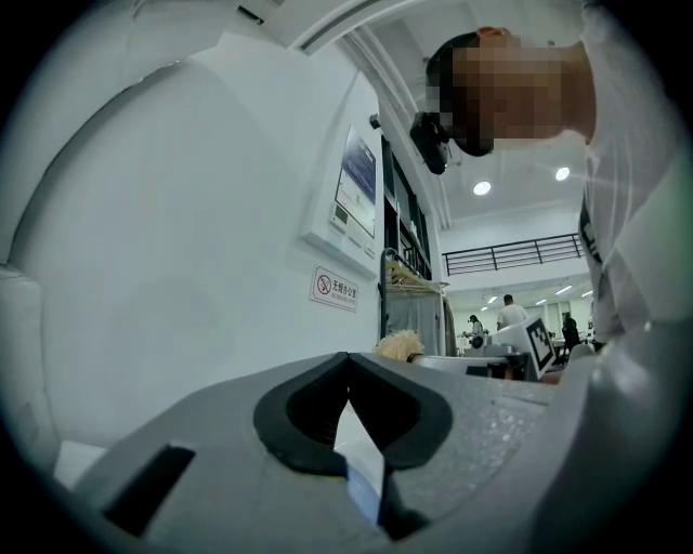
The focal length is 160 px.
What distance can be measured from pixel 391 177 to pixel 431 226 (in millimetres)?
2830

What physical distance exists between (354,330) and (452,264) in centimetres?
537.5

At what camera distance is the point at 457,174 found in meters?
3.683

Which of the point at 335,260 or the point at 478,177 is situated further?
the point at 478,177

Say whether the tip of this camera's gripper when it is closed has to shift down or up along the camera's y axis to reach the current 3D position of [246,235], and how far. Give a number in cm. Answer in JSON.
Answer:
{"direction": "up", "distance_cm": 14.3}

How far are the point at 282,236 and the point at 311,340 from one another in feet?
1.012

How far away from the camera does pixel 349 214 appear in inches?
24.68

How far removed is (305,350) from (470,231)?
20.350 feet

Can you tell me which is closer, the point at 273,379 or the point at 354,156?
the point at 273,379

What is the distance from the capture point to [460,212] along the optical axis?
478.7cm

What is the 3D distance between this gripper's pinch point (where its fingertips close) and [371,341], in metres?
0.670

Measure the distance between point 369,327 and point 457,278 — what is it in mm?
5157

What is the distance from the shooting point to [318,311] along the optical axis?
49.9cm

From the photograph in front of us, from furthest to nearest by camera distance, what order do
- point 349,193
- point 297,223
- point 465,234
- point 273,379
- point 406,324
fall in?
1. point 465,234
2. point 406,324
3. point 349,193
4. point 297,223
5. point 273,379

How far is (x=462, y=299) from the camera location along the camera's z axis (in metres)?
4.882

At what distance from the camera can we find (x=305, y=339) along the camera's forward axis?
1.449ft

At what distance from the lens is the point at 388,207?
194.4cm

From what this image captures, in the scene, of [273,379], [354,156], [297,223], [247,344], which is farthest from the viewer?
[354,156]

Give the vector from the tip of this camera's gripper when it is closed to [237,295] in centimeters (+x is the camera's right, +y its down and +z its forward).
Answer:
(-24.1, -0.6, 20.1)

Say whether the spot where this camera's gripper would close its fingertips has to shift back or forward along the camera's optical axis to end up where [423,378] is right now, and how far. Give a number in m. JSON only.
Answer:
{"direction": "back", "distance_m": 0.049}

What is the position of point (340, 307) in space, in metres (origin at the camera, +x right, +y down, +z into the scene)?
(-0.022, 0.124, 0.585)

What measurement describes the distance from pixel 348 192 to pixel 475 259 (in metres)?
5.492

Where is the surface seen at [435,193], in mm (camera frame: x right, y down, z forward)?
(2517, -2284, 4015)

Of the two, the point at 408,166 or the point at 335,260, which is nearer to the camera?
the point at 335,260

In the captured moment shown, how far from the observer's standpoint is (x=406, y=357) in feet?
0.464

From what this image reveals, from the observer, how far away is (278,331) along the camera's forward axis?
1.245 ft

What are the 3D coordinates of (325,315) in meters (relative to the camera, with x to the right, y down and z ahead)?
(-0.069, 0.135, 0.517)
